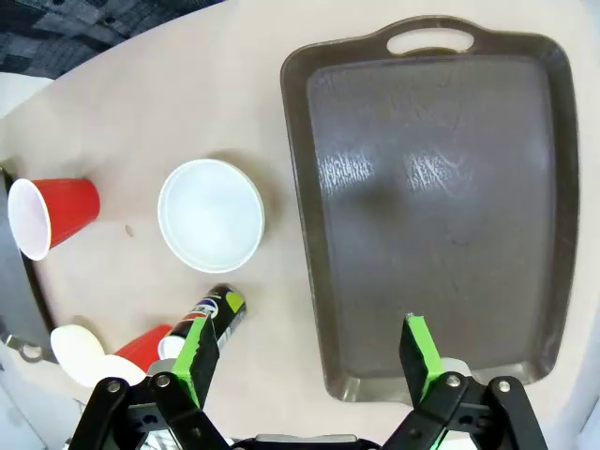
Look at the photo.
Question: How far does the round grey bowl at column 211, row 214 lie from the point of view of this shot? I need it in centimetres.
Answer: 37.2 centimetres

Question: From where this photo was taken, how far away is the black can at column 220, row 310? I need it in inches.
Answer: 13.7 inches

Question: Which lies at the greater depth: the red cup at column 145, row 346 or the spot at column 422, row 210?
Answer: the red cup at column 145, row 346

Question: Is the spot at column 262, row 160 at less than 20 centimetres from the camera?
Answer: no

